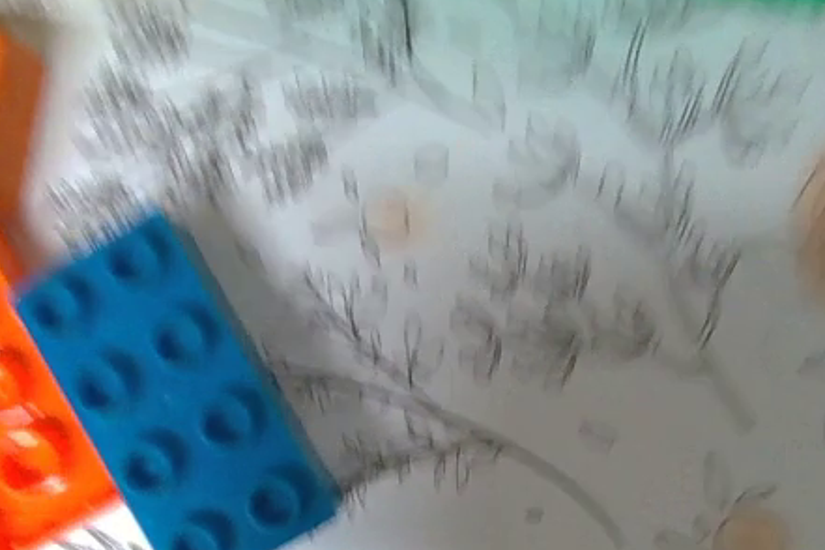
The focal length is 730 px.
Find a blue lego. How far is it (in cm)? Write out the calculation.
Pixel: (214, 464)
Edge pixels: (98, 449), (256, 356)
Size in pixels = sqrt((256 - 98)**2 + (449 - 356)**2) = 183 px
Physical size ~ 3.2 cm
Depth = focal length * physical size / size in pixels = 730 * 3.2 / 183 = 12.8 cm
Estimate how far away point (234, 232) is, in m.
0.15
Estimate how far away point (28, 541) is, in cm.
13.9
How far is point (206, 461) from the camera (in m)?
0.13
